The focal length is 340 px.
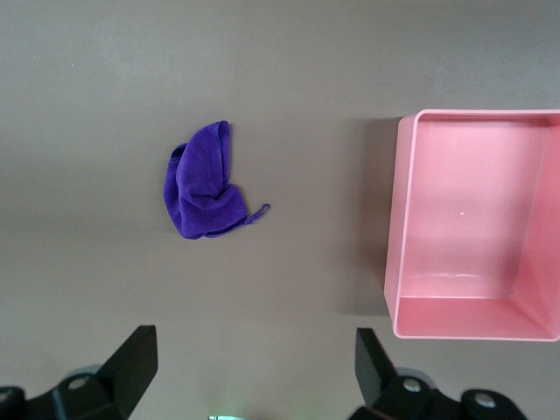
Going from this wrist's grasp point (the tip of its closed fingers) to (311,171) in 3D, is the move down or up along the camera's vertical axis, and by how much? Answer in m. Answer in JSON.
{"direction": "up", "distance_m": 0.123}

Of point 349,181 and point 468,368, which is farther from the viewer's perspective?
point 468,368

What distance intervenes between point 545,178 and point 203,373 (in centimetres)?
66.7

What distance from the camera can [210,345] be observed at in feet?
2.05

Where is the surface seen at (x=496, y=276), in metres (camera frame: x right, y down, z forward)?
(0.356, 0.109, 0.557)

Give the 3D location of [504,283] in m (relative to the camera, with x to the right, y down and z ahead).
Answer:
(0.371, 0.119, 0.559)

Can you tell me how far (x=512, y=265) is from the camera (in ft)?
1.80

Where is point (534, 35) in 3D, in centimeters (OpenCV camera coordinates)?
(34.7, -24.2, 46.3)

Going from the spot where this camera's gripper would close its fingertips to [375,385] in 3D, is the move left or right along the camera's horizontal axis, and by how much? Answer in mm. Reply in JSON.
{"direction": "right", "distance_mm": 43}

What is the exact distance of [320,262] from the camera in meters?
0.57

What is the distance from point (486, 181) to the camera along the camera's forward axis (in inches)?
20.32

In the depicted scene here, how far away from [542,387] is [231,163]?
27.03 inches

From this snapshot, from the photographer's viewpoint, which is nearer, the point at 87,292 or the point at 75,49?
the point at 75,49

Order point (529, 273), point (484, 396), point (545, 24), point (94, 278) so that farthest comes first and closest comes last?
point (94, 278) → point (529, 273) → point (545, 24) → point (484, 396)

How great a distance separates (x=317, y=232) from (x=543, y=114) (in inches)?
13.23

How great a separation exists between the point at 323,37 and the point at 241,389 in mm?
630

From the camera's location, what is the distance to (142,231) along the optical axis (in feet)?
1.87

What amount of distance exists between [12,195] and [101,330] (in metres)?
0.28

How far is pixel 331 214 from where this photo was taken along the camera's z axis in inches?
21.49

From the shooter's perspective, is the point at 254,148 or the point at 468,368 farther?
the point at 468,368

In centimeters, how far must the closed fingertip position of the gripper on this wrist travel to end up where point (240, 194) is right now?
38.0

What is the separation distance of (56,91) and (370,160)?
49.2 centimetres

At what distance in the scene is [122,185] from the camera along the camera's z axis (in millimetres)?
549

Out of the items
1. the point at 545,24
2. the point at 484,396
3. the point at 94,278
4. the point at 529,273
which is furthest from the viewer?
the point at 94,278

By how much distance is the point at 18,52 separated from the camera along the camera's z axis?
0.50m

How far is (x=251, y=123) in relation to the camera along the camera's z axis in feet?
1.69

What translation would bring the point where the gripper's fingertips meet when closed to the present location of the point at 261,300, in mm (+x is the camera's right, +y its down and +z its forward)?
(-26, 97, 430)
